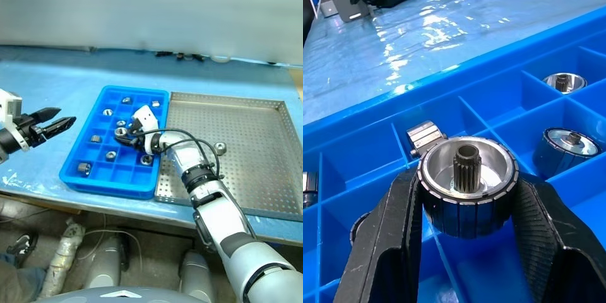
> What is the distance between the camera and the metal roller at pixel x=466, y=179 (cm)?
Close to 8.1 cm.
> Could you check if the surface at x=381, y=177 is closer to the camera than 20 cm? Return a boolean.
true
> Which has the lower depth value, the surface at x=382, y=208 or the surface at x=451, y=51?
The closer one is the surface at x=382, y=208.
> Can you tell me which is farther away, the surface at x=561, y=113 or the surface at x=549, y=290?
It's the surface at x=561, y=113.
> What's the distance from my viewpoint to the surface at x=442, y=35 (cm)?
It's roughly 40.9 cm from the lens.
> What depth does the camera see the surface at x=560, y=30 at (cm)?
Maybe 18.5 cm.
